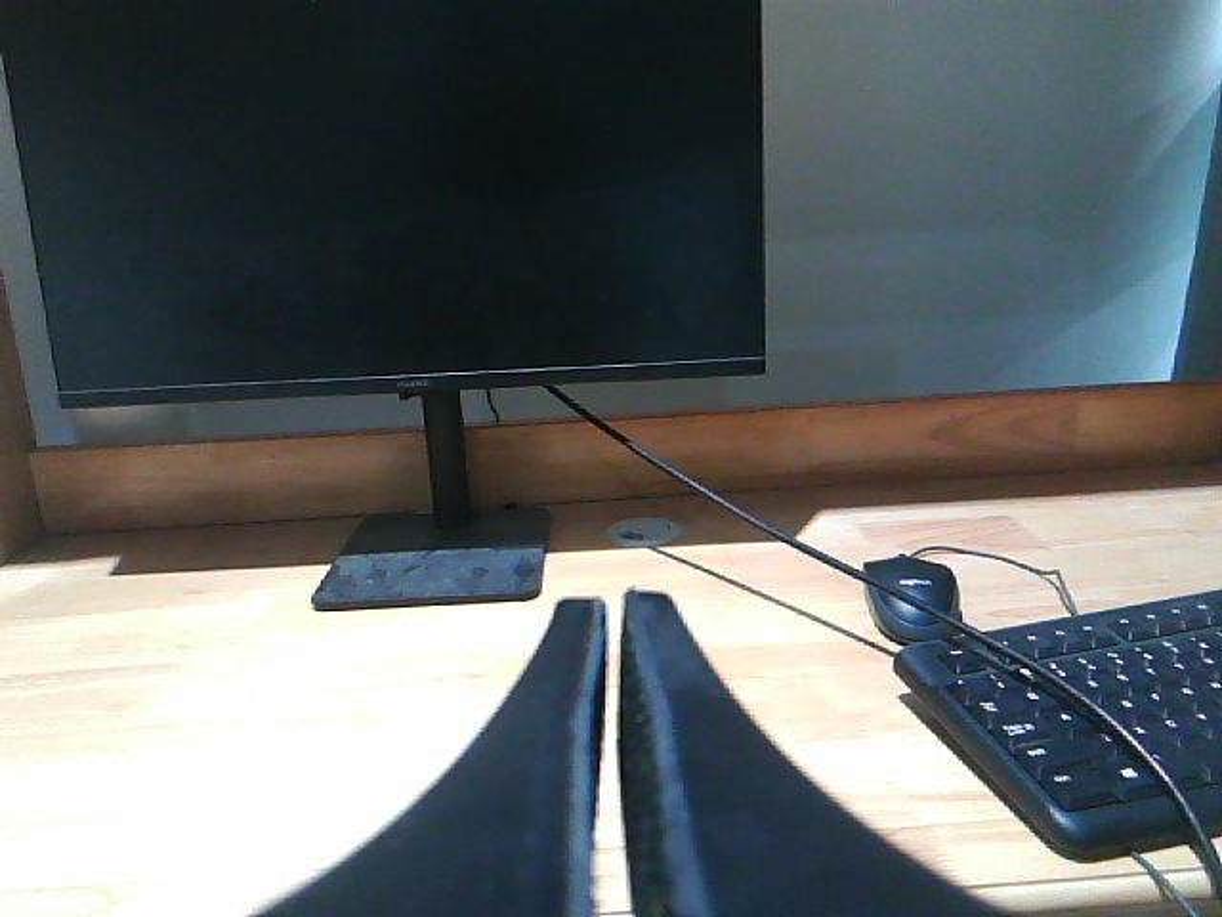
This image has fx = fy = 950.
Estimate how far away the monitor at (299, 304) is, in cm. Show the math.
Real span ≈ 52.5 cm
Edges: (41, 304), (764, 304)
Apparent span = 764 - 41 = 723 px
Distance = focal length · real span / apparent span = 950 · 52.5 / 723 = 69.0 cm
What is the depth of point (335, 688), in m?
0.600
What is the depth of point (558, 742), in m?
0.082
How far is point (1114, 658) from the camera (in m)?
0.541
